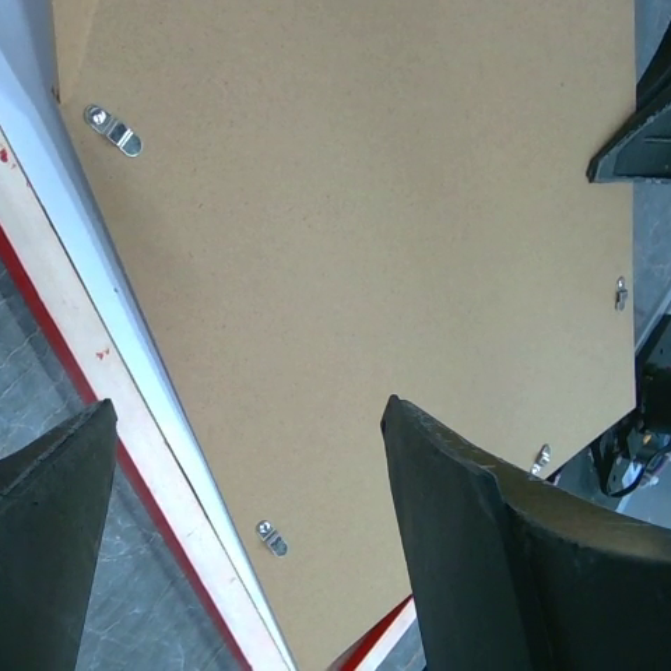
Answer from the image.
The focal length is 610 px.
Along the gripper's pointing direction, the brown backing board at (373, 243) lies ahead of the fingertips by 14.4cm.
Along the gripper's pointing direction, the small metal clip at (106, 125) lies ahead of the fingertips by 11.9cm.
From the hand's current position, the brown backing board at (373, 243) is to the right.
